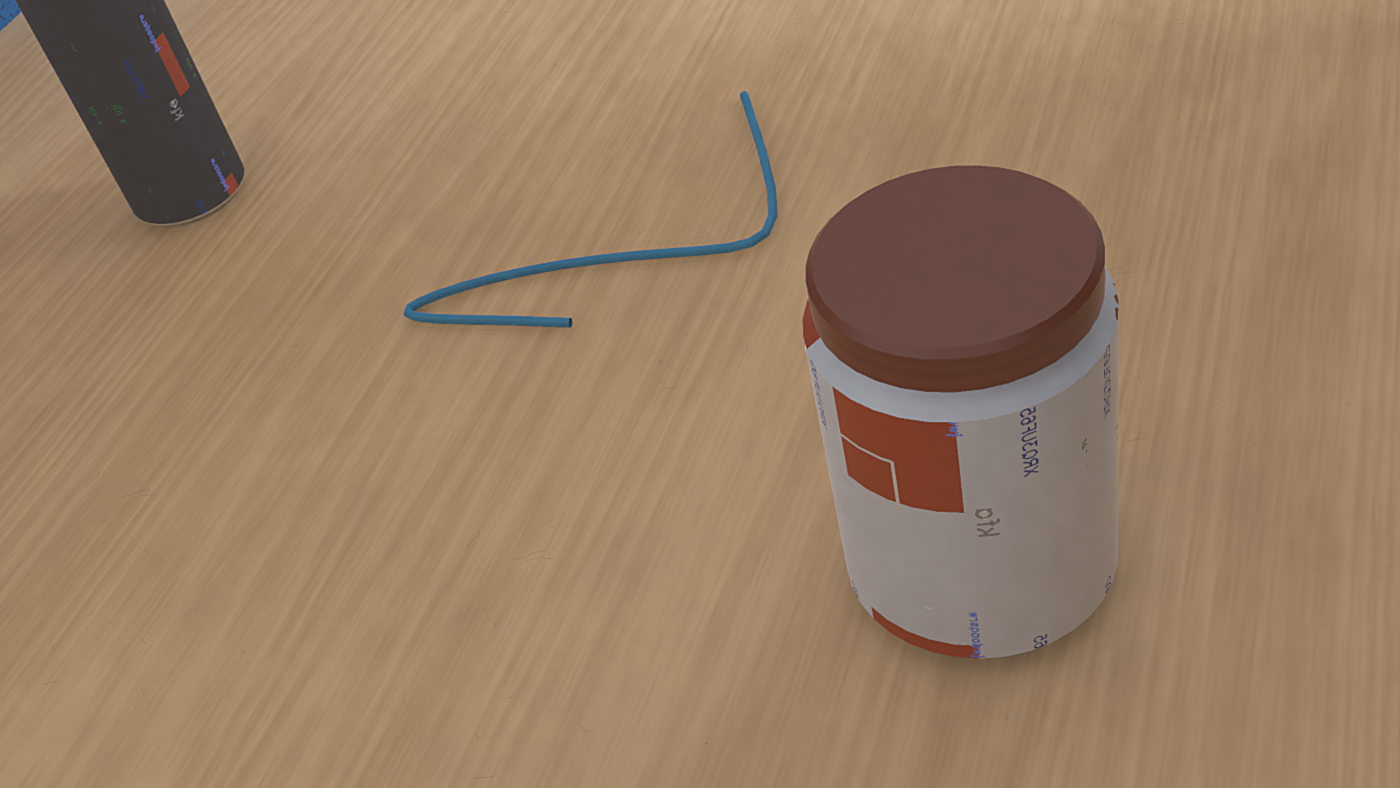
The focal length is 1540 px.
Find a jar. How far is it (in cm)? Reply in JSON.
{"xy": [969, 406], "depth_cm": 37.3}
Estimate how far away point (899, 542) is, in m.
0.42
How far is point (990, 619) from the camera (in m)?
0.43
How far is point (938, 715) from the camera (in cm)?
43.7
